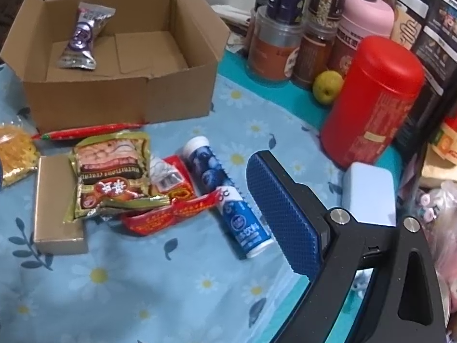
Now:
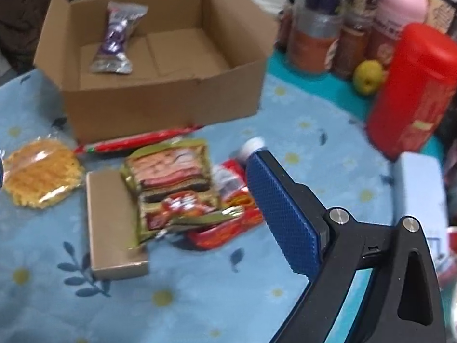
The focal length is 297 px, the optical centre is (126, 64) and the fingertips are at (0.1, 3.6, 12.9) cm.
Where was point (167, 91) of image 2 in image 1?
[119, 87]
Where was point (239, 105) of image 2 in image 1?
[191, 105]
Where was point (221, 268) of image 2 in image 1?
[156, 254]
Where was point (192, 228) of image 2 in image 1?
[123, 212]
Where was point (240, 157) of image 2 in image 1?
[184, 153]
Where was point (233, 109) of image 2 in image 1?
[185, 109]
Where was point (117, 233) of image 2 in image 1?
[58, 211]
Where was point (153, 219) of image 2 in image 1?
[86, 199]
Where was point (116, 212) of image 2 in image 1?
[61, 193]
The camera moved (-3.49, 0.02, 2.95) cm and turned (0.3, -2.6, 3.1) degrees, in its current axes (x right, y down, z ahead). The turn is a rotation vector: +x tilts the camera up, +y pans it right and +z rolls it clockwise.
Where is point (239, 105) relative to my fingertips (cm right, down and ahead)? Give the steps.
In image 1: (191, 105)
Lens distortion: too large to triangulate
Depth by eye ≈ 33.6 cm
Right of the camera ≈ 13.7 cm
Down from the camera ≈ 4.9 cm
Offset = (right, down, depth) - fingertips = (13.7, 4.9, 33.6) - (0.1, 3.6, 12.9) = (13.6, 1.3, 20.7) cm
Would the fingertips close on that exact spot? no
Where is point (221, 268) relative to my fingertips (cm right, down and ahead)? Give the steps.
In image 1: (156, 254)
Lens distortion: too large to triangulate
Depth by eye ≈ 20.2 cm
Right of the camera ≈ 8.3 cm
Down from the camera ≈ 17.6 cm
Offset = (right, down, depth) - fingertips = (8.3, 17.6, 20.2) - (0.1, 3.6, 12.9) = (8.2, 14.0, 7.3) cm
Would the fingertips close on that exact spot? no
